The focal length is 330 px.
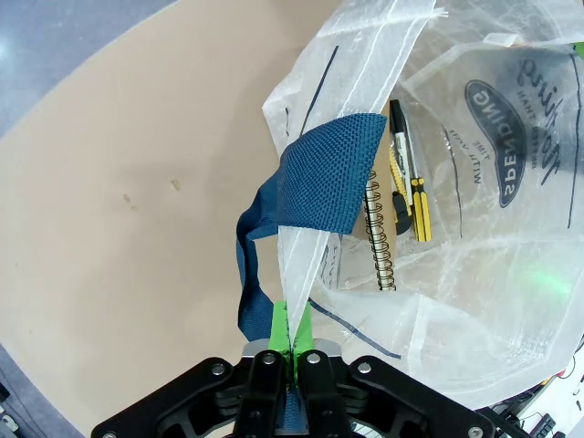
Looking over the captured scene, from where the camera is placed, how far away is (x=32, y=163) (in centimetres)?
31.3

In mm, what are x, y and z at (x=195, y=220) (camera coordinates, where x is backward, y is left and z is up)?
(-357, 106, 4)

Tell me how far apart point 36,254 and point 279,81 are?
1.205 feet

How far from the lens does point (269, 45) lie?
337 millimetres

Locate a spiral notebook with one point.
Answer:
[382, 239]

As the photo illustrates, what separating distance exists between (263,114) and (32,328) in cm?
42.4

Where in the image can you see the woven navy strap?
(328, 174)

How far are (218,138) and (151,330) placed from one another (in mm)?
245

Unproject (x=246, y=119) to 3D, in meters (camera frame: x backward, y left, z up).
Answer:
(-0.347, 0.049, 0.114)

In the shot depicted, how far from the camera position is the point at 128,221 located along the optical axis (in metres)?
0.34

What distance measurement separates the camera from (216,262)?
1.207ft

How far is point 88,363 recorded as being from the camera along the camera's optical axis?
362mm

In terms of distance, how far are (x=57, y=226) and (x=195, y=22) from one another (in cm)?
29.2

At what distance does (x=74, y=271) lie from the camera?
1.123 ft

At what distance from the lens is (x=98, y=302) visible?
0.35 meters

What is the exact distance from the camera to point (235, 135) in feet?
1.15
